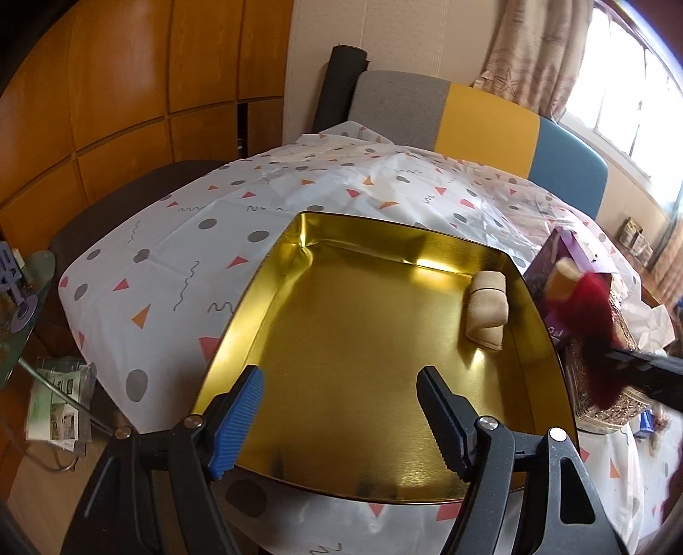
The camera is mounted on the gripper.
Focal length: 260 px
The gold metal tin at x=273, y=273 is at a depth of 9.9 inches.
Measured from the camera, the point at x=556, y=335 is 8.7 inches away.
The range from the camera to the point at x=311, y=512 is 5.3 inches.
